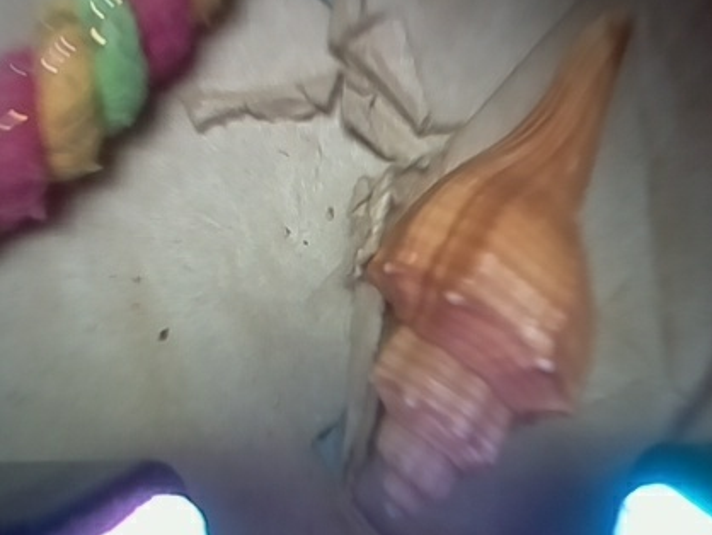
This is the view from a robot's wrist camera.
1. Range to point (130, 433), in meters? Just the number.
0.094
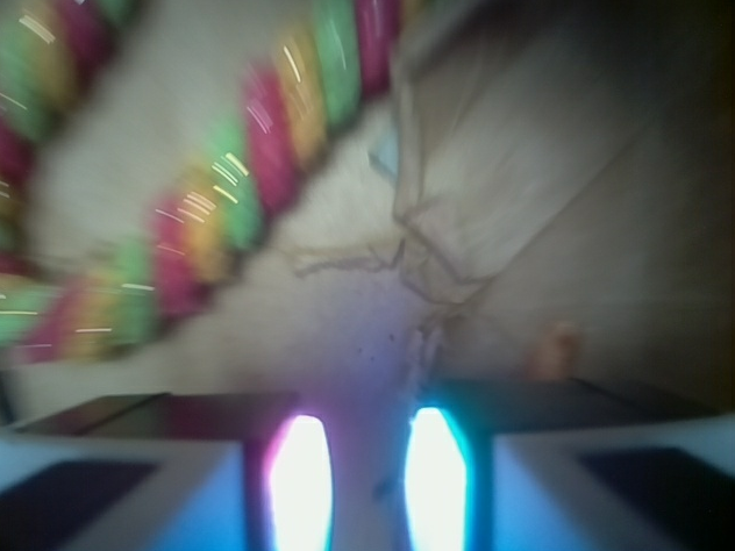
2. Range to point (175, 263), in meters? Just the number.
0.073
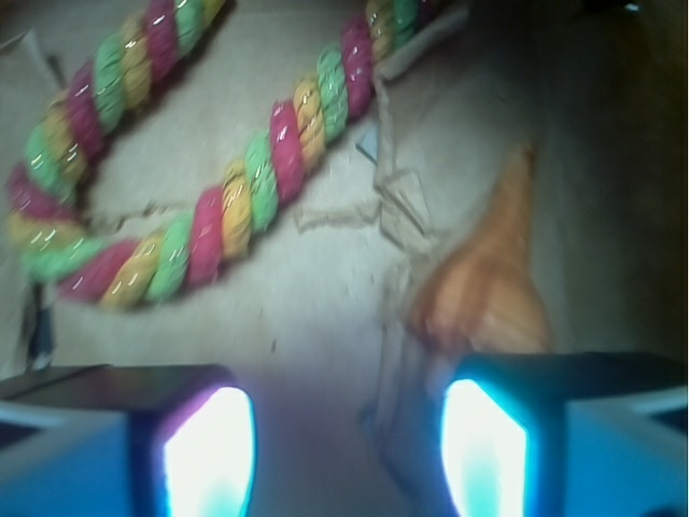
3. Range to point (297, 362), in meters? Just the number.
0.103
